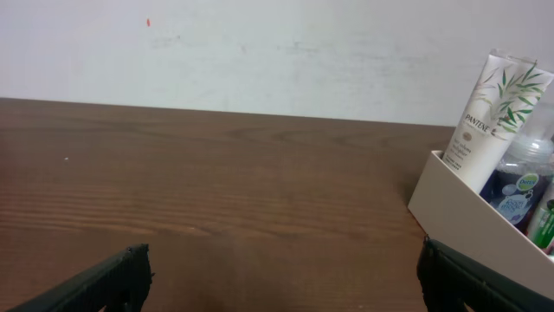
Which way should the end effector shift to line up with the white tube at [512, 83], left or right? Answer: I'm going with right.
